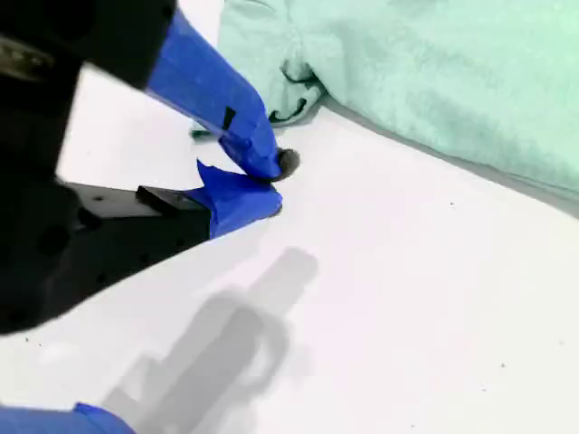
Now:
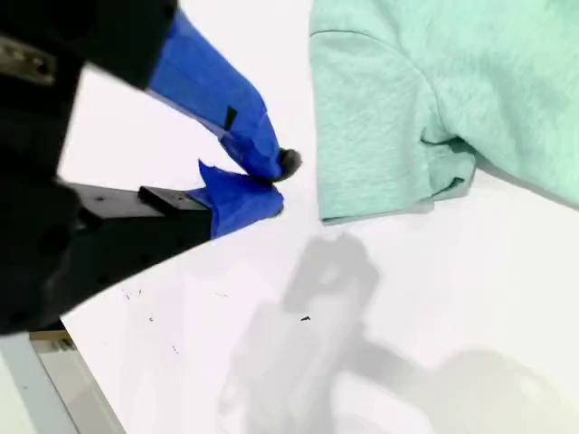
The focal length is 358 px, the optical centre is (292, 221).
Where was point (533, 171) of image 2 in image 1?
[355, 109]
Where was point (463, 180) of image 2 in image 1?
[307, 110]
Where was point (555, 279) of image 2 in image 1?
[355, 187]
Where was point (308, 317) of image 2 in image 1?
hidden
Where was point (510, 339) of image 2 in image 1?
[314, 229]
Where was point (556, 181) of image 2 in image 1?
[368, 117]
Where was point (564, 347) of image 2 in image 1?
[349, 235]
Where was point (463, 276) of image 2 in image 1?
[293, 183]
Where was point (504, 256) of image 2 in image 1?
[325, 170]
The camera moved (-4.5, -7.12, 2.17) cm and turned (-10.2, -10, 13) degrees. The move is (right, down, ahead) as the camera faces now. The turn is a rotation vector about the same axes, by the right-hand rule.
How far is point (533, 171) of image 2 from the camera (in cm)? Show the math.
Same point in image 1: (355, 109)
Lens distortion: small
With the camera's turn undone = (355, 109) rotated by (10.2, 10, -13) degrees = (391, 7)
Parallax in y = 7 - 171 = -164 px
Pixels from centre = 7 - 221 = -214 px
Depth = (focal length * move down - pixels from centre * move ahead) / parallax = (358 * (-7.12) - (-214) * 2.17) / (-164) = (-2548.96 - (-464.38)) / (-164) = -2084.58 / (-164) = 12.7 cm
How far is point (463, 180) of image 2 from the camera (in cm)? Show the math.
Same point in image 1: (307, 110)
Lens distortion: small
With the camera's turn undone = (307, 110) rotated by (10.2, 10, -13) degrees = (338, 25)
Parallax in y = 25 - 180 = -155 px
Pixels from centre = 25 - 221 = -196 px
Depth = (focal length * move down - pixels from centre * move ahead) / parallax = (358 * (-7.12) - (-196) * 2.17) / (-155) = (-2548.96 - (-425.32)) / (-155) = -2123.64 / (-155) = 13.7 cm
